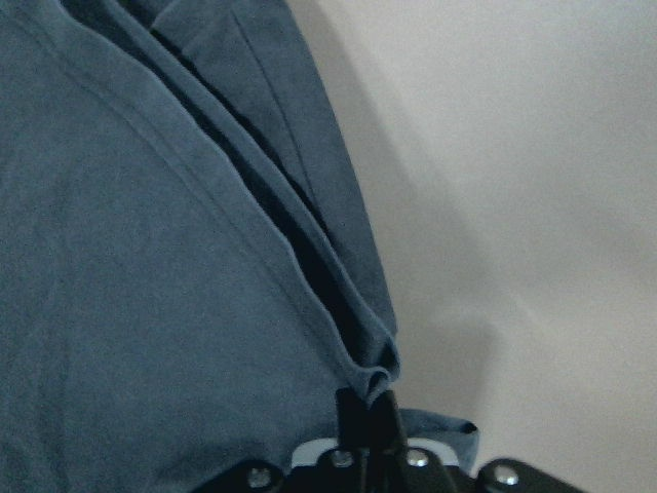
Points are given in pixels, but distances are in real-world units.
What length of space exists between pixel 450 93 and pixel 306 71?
2.27 inches

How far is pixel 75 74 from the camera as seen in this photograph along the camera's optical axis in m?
0.205

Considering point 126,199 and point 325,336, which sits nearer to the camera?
point 325,336

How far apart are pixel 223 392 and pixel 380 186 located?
100 millimetres

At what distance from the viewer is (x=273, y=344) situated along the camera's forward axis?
17.6 cm

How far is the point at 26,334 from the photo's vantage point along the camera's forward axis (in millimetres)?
195

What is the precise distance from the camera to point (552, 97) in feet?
0.600

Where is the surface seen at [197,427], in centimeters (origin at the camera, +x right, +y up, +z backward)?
(-4.9, -6.8, -17.7)

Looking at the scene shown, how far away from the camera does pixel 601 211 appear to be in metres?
0.179

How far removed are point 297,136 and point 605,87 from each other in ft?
0.390

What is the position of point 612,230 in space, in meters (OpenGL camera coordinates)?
(0.106, 0.005, -0.178)

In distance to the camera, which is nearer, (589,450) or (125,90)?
(589,450)

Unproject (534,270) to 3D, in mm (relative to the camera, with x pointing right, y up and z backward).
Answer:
(78, -10, -181)

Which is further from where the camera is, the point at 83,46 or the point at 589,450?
the point at 83,46

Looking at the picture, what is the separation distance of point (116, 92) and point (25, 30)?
54 millimetres

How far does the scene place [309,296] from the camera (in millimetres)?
172

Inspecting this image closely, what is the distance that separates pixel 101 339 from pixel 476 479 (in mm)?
152

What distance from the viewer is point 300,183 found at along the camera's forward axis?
18.2 cm

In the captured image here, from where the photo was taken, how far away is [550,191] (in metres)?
0.182

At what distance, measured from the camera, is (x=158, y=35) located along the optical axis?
0.646 ft

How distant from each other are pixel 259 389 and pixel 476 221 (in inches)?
4.12
